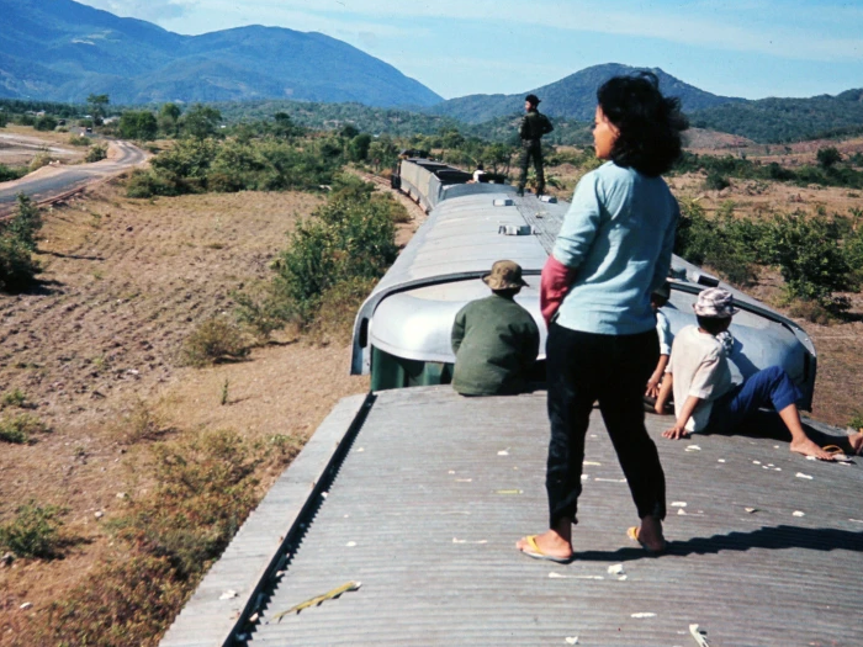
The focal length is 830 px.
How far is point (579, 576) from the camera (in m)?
3.357
